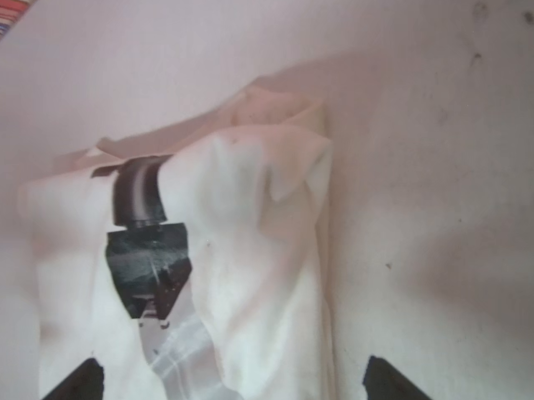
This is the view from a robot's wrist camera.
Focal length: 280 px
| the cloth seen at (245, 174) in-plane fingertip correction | 0.3 in to the right, 1.9 in up |
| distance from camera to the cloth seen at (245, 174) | 4.7 in |
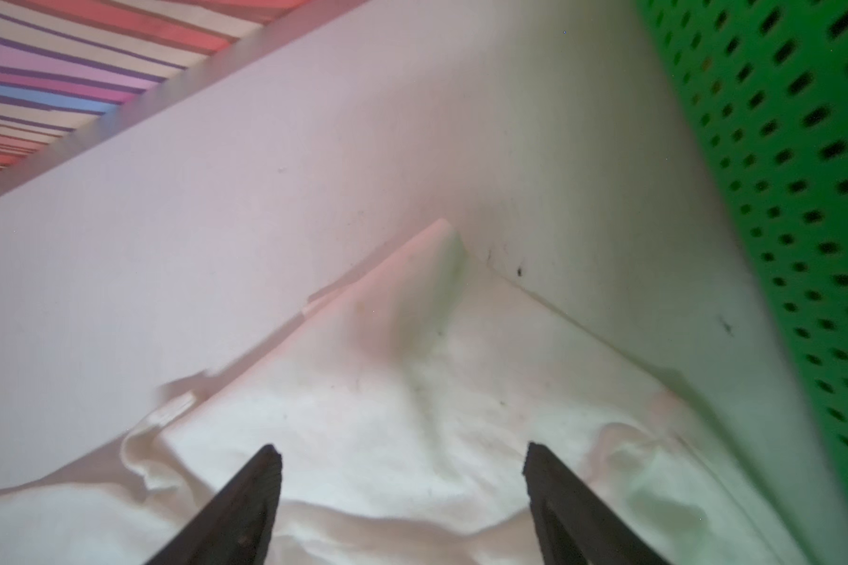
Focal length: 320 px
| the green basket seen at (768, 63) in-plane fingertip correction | 3.3 in to the right, 3.8 in up |
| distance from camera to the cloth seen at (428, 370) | 5.3 in |
